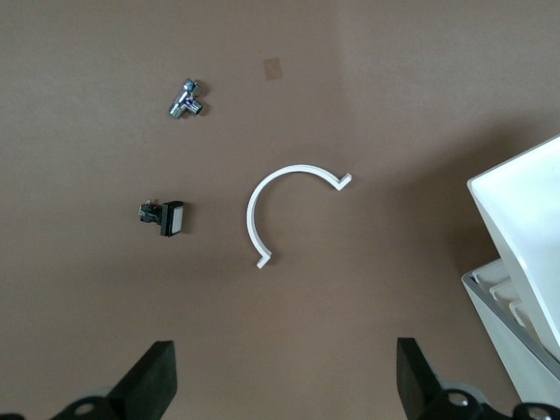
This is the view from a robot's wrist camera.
> Does the white curved plastic strip at pixel column 338, row 183 lie closer than 0.8 meters to the tips of the claw?
A) Yes
B) No
A)
